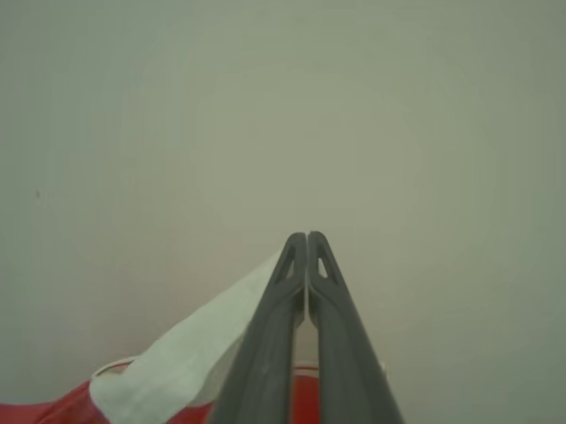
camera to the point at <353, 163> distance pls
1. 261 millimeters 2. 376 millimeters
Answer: 1
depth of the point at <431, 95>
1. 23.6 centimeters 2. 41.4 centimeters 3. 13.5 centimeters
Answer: 1
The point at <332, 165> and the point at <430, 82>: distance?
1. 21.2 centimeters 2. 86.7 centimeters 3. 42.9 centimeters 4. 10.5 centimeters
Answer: 4
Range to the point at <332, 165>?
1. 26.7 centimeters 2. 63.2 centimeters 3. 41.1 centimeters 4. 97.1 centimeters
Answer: 1
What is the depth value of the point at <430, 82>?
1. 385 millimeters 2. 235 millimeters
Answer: 2
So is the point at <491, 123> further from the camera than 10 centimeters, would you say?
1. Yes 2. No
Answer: 1
